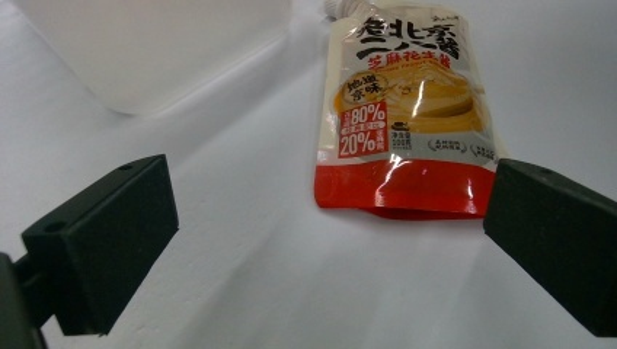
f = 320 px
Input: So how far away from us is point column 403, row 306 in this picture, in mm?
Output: 117 mm
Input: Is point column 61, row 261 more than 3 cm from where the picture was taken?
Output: yes
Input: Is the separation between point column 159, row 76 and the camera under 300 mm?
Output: yes
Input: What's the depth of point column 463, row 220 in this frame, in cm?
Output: 13.5 cm
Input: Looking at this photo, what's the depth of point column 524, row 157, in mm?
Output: 153 mm
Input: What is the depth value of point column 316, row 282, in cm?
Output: 12.2 cm
